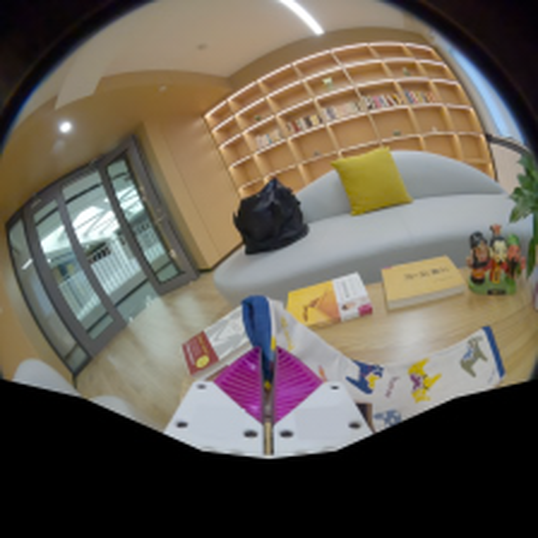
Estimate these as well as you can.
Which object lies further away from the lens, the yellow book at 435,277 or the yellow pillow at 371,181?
The yellow pillow
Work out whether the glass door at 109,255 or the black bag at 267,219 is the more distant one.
The glass door
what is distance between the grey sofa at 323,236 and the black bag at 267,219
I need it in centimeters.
29.6 cm
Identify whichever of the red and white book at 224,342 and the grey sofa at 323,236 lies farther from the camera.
The grey sofa
